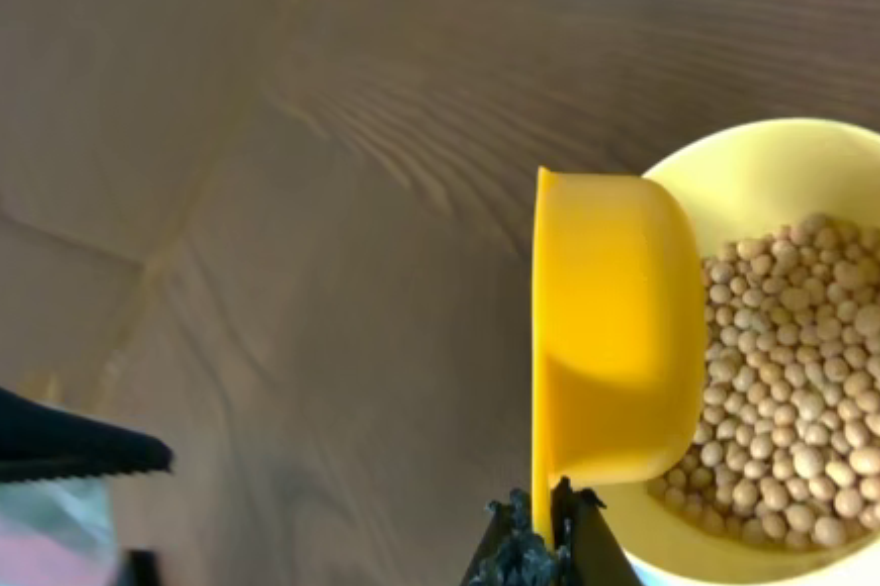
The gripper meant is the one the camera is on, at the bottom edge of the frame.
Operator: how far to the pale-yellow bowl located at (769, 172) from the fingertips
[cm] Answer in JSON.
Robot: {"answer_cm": 13.3}
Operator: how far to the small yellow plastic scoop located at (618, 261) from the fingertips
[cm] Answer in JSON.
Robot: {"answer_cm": 5.1}
